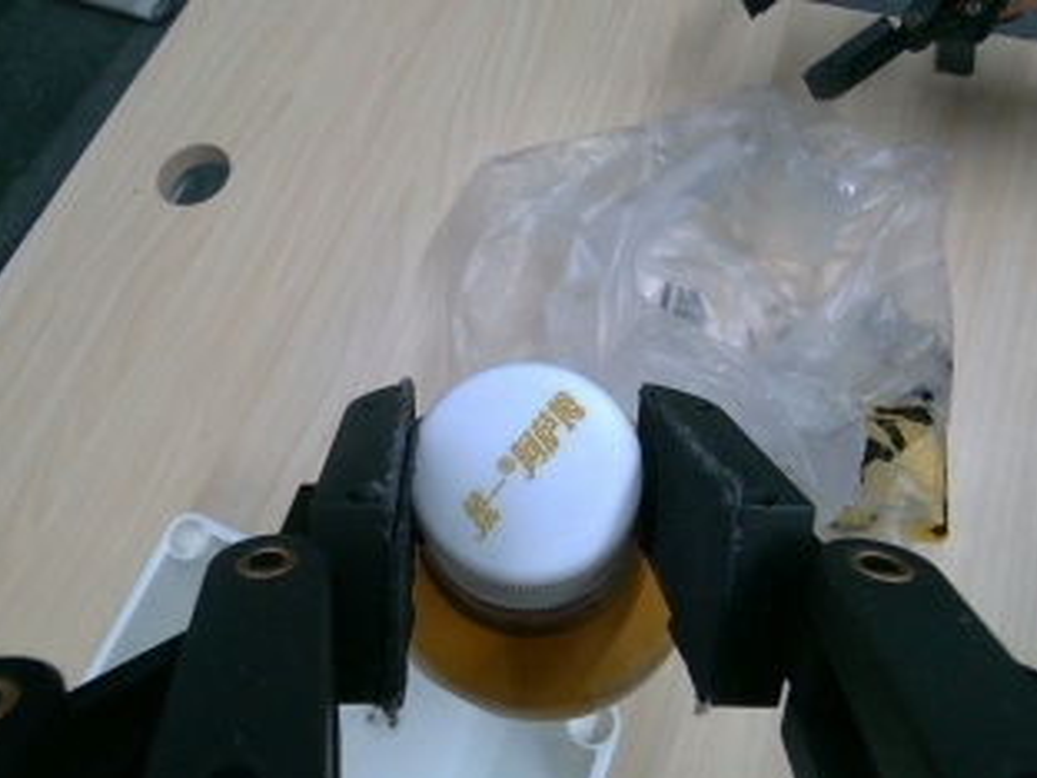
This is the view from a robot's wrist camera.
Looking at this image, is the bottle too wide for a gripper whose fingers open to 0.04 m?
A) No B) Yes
A
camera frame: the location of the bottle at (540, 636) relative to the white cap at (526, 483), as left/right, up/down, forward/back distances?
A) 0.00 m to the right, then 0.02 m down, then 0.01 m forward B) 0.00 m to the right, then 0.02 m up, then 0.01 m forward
A
